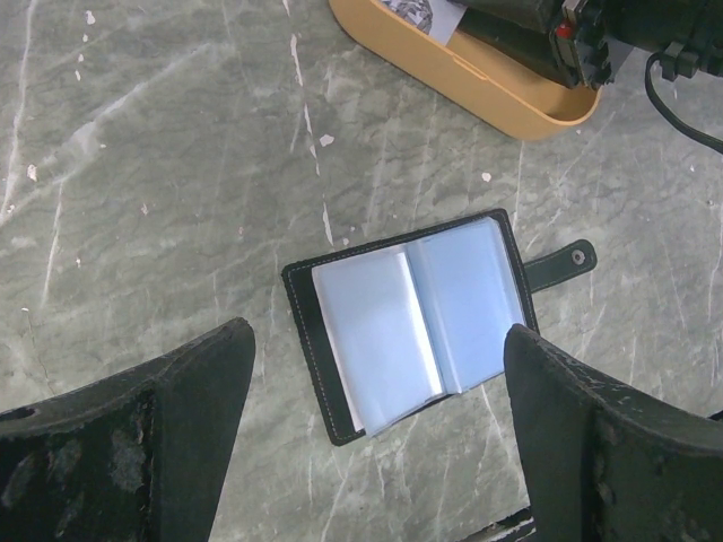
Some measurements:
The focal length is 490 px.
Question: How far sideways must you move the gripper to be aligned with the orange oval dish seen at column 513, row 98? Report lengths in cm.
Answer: Looks like 7.4 centimetres right.

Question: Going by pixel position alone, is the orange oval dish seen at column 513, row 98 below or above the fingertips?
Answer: In the image, the orange oval dish seen at column 513, row 98 is above the fingertips.

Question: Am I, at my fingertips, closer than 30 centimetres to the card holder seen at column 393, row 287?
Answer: yes

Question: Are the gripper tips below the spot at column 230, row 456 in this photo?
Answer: No.

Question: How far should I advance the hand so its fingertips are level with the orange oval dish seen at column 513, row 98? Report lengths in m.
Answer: 0.186 metres or so.

